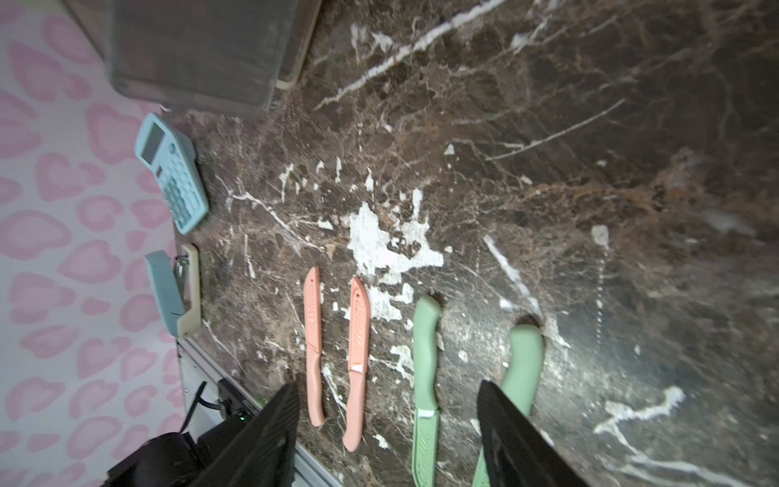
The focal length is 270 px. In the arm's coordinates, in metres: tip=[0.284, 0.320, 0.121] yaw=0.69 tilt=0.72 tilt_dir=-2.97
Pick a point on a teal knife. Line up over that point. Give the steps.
Teal knife: at (428, 310)
Where the gripper would land: (487, 309)
Error right in the picture ~ -0.039 m
Error up in the picture ~ -0.006 m
Picture right, in the arm's axes = (cos(yaw), sin(yaw)) = (cos(0.69), sin(0.69)) = (0.771, 0.637)
Picture up, in the arm's axes = (-sin(yaw), cos(yaw)) = (-0.637, 0.771)
Move = error right * picture right + error up * picture up = -0.039 * (0.771, 0.637) + (-0.006) * (-0.637, 0.771) = (-0.026, -0.029) m
Goal = tip + move = (0.284, 0.320) + (-0.026, -0.029) = (0.258, 0.291) m
Distance to move = sqrt((-0.026)**2 + (-0.029)**2) = 0.039 m
Lined up to begin with (within 0.02 m)? 0.039 >= 0.02, so no
